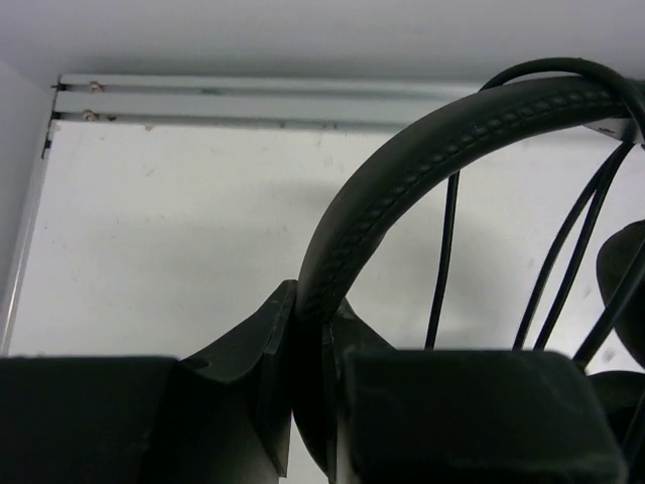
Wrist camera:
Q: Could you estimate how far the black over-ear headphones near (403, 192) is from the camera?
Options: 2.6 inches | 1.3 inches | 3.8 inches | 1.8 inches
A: 3.8 inches
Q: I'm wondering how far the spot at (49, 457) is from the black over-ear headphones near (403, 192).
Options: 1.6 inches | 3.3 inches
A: 3.3 inches
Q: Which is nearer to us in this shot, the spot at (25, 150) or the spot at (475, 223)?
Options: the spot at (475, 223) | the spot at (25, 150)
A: the spot at (475, 223)
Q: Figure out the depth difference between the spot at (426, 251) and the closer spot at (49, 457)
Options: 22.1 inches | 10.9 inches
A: 10.9 inches
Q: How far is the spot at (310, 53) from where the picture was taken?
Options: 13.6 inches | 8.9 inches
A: 13.6 inches
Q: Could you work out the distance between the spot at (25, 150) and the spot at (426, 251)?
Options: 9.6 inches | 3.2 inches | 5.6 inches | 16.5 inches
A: 16.5 inches
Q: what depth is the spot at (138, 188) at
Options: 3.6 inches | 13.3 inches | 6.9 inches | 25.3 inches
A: 13.3 inches
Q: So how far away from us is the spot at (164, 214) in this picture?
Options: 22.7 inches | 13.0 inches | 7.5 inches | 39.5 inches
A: 13.0 inches
